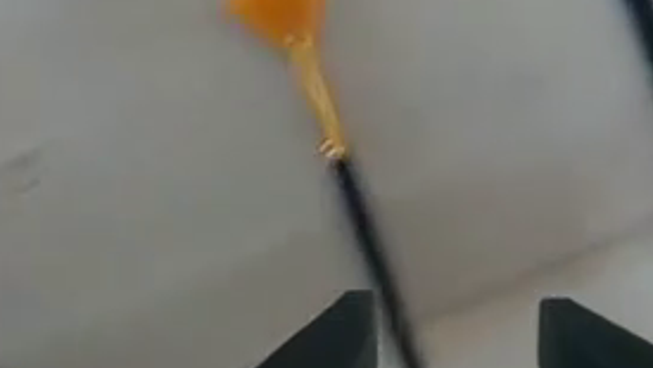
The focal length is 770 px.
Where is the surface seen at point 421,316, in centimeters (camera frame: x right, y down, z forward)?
(2.5, 3.4, 19.5)

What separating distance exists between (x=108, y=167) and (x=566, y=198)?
4.55 inches

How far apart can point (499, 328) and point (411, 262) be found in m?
0.03

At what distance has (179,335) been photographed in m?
0.20

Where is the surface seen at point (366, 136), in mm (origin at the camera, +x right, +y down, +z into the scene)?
(11, -12, 194)

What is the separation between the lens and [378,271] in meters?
0.20

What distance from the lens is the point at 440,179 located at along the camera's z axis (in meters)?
0.19

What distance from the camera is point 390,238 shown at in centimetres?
19.5

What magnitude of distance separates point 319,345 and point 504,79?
4.80 inches

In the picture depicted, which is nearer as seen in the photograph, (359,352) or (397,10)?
(359,352)

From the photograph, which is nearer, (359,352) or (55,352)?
(359,352)

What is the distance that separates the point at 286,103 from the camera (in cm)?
19.4

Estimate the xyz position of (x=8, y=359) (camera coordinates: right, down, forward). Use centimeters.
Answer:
(-8.0, 4.5, 20.0)

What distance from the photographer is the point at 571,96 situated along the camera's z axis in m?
0.19

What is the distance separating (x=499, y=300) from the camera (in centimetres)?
19.4

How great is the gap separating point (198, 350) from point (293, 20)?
0.283ft

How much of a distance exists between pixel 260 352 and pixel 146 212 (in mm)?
46

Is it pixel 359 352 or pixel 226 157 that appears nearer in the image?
pixel 359 352

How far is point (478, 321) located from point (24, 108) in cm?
12.6

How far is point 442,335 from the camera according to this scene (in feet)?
0.64

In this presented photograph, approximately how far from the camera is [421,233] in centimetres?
19.4
